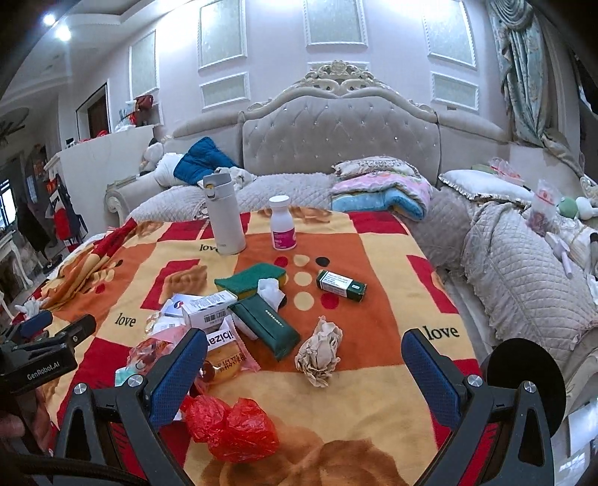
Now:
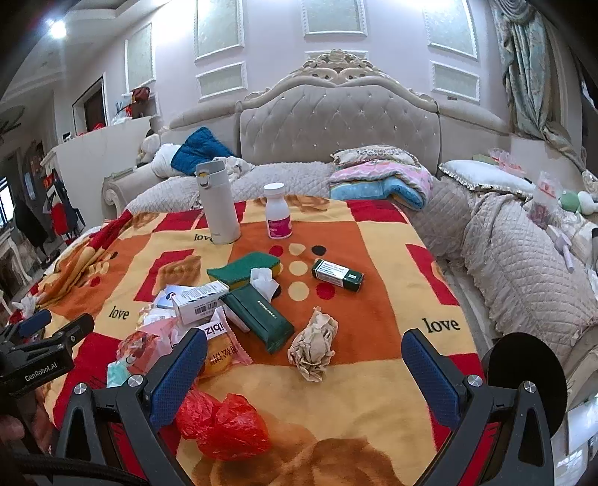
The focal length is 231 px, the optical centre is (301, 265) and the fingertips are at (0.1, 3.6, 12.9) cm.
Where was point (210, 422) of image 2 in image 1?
[221, 425]
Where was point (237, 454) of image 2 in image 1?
[247, 456]
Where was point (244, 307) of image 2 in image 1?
[253, 315]
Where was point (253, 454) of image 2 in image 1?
[262, 456]
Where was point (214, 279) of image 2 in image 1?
[222, 288]
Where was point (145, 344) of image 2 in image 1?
[155, 351]
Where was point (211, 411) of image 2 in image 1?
[222, 415]
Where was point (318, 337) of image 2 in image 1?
[324, 344]
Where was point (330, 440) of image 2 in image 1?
[336, 442]
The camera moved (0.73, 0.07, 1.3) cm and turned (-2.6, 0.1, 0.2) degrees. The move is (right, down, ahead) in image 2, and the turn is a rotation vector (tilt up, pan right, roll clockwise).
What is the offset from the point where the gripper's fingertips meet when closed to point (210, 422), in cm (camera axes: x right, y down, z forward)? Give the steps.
In image 1: (221, 425)
Lens distortion: too large to triangulate
Depth ≈ 14.8 cm
Right of the camera ≈ -7.5 cm
Down from the camera ≈ 13.0 cm
Offset = (right, down, depth) − fingertips = (-7.5, 13.0, 14.8) − (0.1, 3.6, 12.9) = (-7.6, 9.4, 1.9) cm
Between the fingers? no
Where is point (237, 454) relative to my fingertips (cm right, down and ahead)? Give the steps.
In image 1: (247, 456)
Lens distortion: too large to triangulate
Depth ≈ 14.3 cm
Right of the camera ≈ -5.4 cm
Down from the camera ≈ 16.1 cm
Offset = (right, down, depth) − fingertips = (-5.4, 16.1, 14.3) − (0.1, 3.6, 12.9) = (-5.5, 12.5, 1.4) cm
Between the fingers? no
